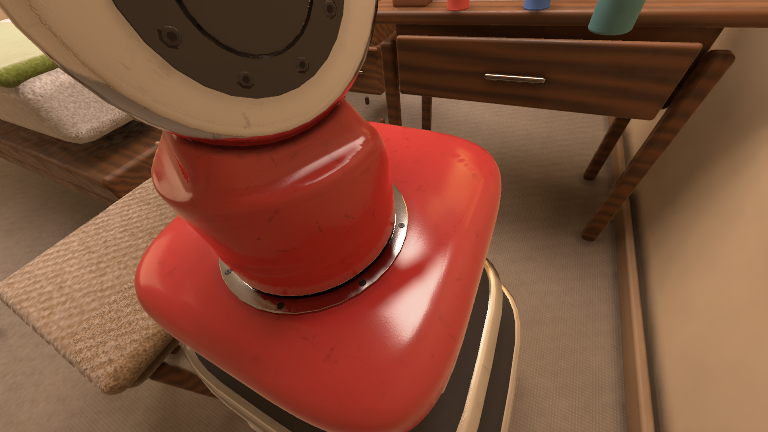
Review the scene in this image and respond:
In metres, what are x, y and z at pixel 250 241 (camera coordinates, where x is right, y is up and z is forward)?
(-0.073, -0.014, 0.152)

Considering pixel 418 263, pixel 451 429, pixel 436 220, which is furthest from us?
pixel 451 429

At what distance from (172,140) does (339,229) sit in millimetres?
92

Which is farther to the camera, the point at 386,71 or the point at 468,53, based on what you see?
the point at 386,71

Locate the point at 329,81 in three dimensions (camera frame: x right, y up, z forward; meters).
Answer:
(-0.026, 0.063, 0.130)

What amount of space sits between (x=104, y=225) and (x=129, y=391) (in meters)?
0.656

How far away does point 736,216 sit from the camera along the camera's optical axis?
0.670 metres

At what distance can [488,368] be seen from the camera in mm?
319

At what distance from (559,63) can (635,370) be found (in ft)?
2.898

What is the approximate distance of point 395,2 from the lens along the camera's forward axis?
83.2cm

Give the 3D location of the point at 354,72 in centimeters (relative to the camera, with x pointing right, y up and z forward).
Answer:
(-1.5, 7.1, 13.6)

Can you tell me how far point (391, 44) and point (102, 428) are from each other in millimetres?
1587

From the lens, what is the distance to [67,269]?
0.640 m

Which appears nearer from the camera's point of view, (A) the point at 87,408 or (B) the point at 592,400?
(B) the point at 592,400

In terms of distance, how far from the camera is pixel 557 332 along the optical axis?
3.096ft

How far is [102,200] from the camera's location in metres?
1.435

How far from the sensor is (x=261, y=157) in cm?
13.5

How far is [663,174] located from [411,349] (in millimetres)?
1353

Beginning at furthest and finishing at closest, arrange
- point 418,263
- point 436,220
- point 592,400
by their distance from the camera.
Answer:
point 592,400
point 436,220
point 418,263

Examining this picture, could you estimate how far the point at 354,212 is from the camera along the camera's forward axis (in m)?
0.171

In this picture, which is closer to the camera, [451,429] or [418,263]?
[418,263]

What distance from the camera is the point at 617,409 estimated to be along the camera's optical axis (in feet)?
2.602

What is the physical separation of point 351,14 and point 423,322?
0.602 ft
